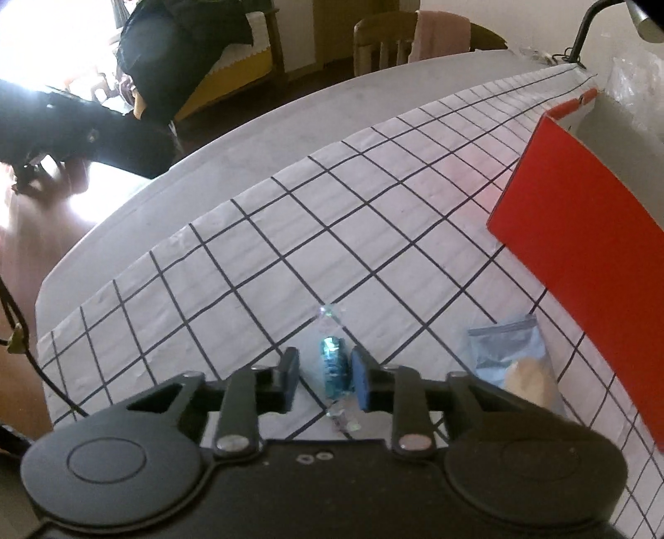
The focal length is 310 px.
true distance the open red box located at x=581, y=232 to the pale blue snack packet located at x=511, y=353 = 86 mm.
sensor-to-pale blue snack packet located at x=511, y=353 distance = 159 mm.
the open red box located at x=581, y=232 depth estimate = 136 mm.
